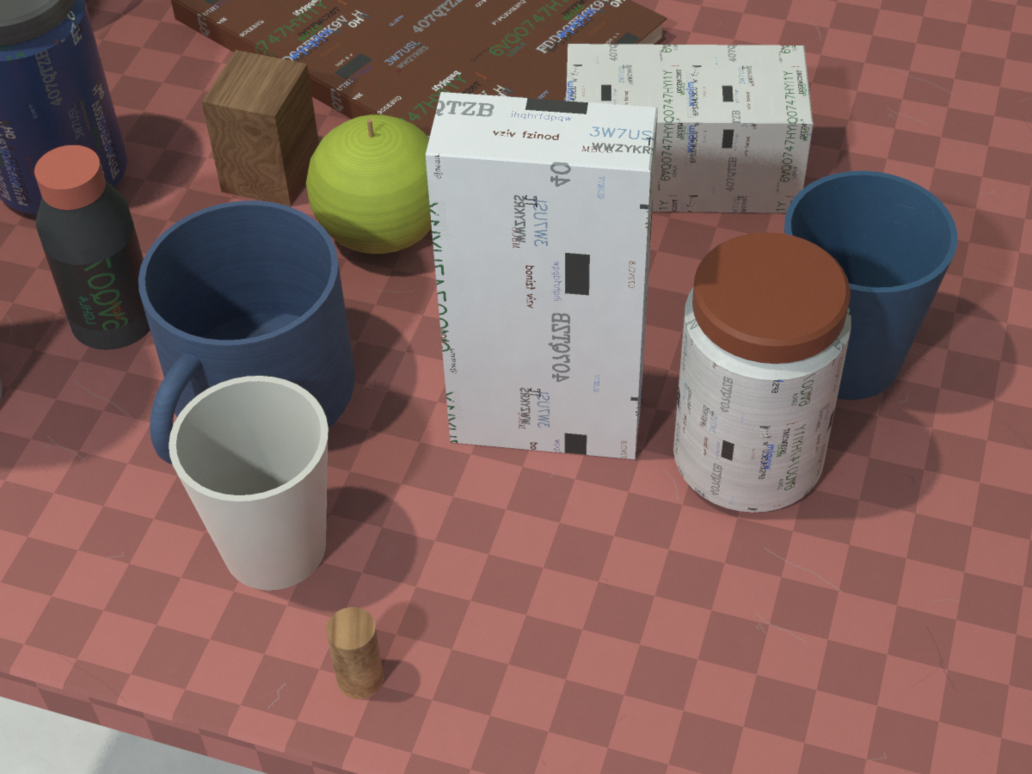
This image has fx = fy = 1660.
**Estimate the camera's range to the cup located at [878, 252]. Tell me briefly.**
The camera is 0.807 metres from the cup located at [878, 252].

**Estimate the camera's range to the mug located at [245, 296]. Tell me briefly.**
The camera is 0.837 metres from the mug located at [245, 296].

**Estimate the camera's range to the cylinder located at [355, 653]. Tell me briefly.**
The camera is 0.681 metres from the cylinder located at [355, 653].

